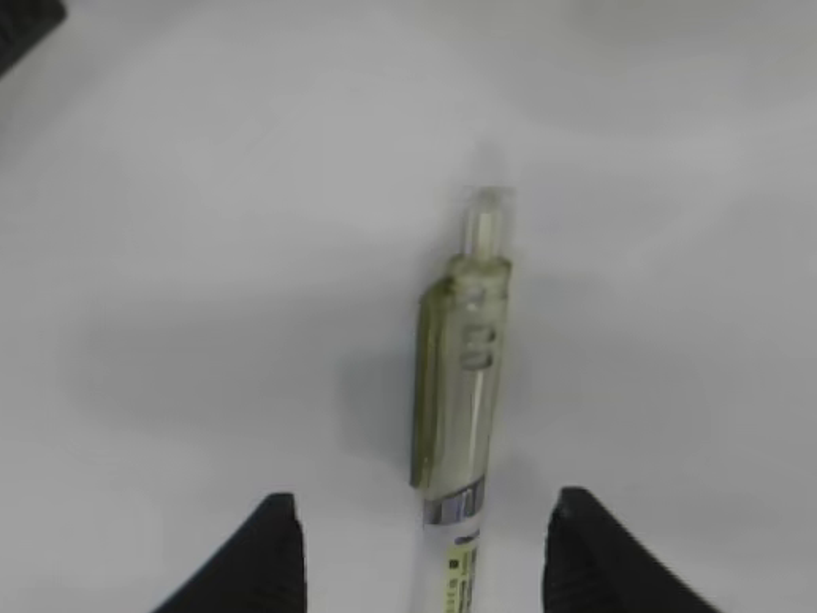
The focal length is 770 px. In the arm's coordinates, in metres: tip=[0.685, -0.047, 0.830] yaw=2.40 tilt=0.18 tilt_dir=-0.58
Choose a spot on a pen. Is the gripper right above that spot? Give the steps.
Pen: at (456, 477)
Spot straight below the gripper: (441, 429)
Offset right in the picture ~ 0.003 m
Offset up in the picture ~ -0.009 m
Picture right, in the arm's axes = (cos(yaw), sin(yaw)) = (cos(2.40), sin(2.40)) = (-0.737, 0.675)
Picture up, in the arm's axes = (-sin(yaw), cos(yaw)) = (-0.675, -0.737)
Move = offset right * picture right + offset up * picture up = 0.003 * (-0.737, 0.675) + (-0.009) * (-0.675, -0.737) = (0.004, 0.009) m
Target = tip + move = (0.685, -0.047) + (0.004, 0.009) = (0.689, -0.038) m
Length of the move = sqrt(0.004**2 + 0.009**2) = 0.010 m
Lined up (within 0.02 m)? 0.010 < 0.02, so yes
